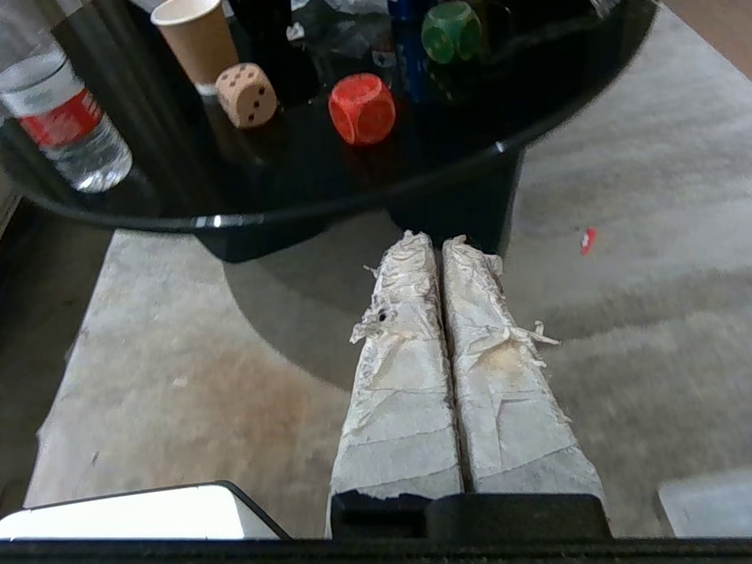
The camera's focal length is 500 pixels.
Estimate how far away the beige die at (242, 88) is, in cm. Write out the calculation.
Real size ≈ 6.8 cm
Edge pixels: (230, 66), (262, 123)
Apparent size = sqrt((262 - 230)^2 + (123 - 66)^2) = 65 px
Distance from the camera = focal length * real size / apparent size = 500 * 6.8 / 65 = 52.3 cm
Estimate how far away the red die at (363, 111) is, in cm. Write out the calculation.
Real size ≈ 6.9 cm
Edge pixels: (351, 75), (374, 143)
Apparent size = sqrt((374 - 351)^2 + (143 - 75)^2) = 72 px
Distance from the camera = focal length * real size / apparent size = 500 * 6.9 / 72 = 47.9 cm
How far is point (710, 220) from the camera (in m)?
0.923
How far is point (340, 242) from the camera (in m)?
1.045
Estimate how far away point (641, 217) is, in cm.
95.6
